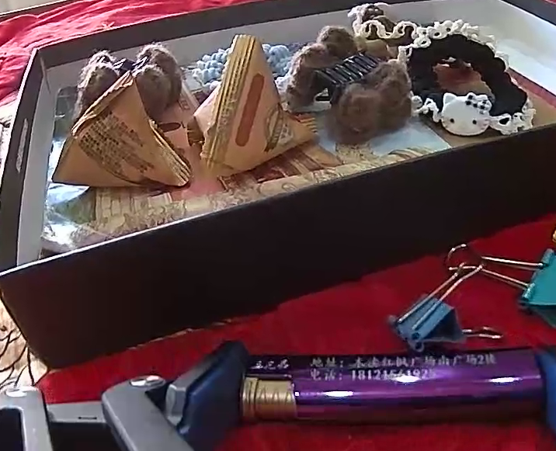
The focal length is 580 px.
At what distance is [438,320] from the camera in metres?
0.165

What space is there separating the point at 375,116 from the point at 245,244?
0.107 metres

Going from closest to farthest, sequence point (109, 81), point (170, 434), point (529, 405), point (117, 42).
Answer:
point (170, 434)
point (529, 405)
point (109, 81)
point (117, 42)

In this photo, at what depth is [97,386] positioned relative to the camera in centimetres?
16.7

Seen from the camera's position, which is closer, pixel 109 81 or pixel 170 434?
pixel 170 434

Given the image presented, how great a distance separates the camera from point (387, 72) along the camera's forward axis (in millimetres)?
252

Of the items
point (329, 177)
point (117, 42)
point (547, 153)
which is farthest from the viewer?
point (117, 42)

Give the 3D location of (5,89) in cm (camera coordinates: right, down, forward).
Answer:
(-20.2, -9.5, 38.0)

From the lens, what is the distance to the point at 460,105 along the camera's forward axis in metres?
0.248

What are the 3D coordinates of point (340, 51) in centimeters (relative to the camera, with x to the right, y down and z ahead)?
(2.8, -8.3, 26.5)

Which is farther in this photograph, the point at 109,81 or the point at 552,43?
the point at 552,43

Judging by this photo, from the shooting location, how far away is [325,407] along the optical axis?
14.1 cm

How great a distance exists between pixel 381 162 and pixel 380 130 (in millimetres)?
24

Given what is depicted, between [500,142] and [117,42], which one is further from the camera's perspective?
[117,42]

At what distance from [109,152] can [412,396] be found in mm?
154

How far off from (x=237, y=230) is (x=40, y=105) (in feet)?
0.597

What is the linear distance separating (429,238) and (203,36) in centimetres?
21.6

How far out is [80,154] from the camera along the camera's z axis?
0.229m

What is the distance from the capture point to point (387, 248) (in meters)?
0.192

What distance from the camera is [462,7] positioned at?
0.381m

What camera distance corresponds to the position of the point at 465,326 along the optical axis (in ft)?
0.565

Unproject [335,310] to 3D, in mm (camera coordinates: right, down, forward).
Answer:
(18, 27, 184)

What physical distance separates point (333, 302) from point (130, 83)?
11.8 cm
